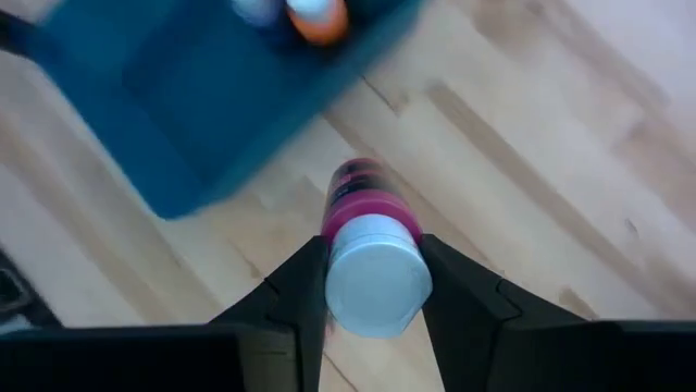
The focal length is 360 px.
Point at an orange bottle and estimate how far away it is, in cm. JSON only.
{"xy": [322, 31], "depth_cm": 21.9}
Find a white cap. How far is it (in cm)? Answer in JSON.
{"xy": [377, 279], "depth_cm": 8.6}
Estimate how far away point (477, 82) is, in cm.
27.2
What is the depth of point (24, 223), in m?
0.343
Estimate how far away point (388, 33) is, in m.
0.240
